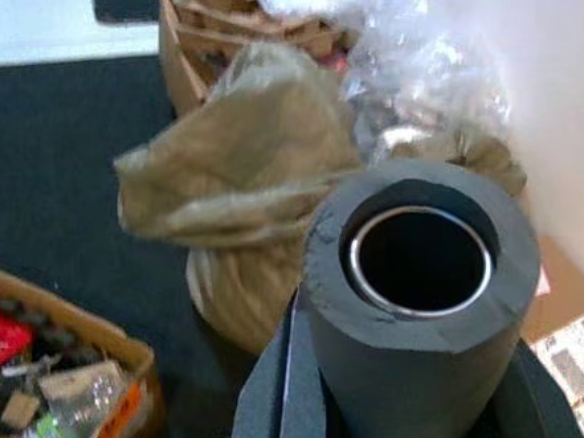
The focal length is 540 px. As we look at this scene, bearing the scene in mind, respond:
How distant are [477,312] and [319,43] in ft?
3.468

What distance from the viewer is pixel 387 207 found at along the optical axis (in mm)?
70

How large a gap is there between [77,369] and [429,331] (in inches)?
34.92

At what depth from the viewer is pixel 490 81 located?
89.5cm

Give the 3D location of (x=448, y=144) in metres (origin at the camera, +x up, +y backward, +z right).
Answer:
(0.111, -0.784, 0.236)

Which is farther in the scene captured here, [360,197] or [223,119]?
[223,119]

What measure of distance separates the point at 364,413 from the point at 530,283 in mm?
27

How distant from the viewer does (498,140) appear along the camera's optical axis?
0.823m

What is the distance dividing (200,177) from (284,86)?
0.187 metres

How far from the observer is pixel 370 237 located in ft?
0.228

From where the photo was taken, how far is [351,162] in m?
0.845

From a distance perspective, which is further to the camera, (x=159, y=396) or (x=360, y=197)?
(x=159, y=396)

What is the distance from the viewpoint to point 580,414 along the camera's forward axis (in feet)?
2.377

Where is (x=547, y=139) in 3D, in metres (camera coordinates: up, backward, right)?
(0.129, -0.832, 0.417)

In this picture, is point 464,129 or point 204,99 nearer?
point 464,129

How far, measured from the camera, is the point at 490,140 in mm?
813

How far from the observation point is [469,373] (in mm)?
61

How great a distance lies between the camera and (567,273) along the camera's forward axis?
0.824 meters

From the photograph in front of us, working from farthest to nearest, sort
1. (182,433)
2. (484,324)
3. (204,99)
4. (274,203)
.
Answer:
(204,99) → (182,433) → (274,203) → (484,324)

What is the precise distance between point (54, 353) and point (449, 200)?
0.917 meters

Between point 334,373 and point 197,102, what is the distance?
3.600 ft

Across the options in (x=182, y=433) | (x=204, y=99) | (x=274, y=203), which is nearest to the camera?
(x=274, y=203)

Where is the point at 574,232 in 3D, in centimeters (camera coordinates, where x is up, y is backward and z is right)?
(-2.2, -82.3, 45.6)
